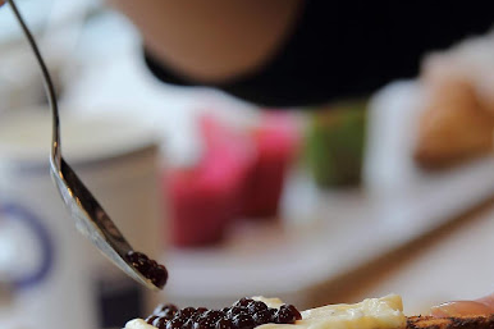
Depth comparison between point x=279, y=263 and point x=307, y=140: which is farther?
Point x=307, y=140.
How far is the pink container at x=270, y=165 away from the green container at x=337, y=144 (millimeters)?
72 millimetres.
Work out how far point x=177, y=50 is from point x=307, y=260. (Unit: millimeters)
138 millimetres.
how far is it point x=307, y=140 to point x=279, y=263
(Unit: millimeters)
149 millimetres.
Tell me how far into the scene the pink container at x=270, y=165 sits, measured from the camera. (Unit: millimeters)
787 millimetres.
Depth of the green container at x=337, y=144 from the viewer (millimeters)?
841 millimetres.
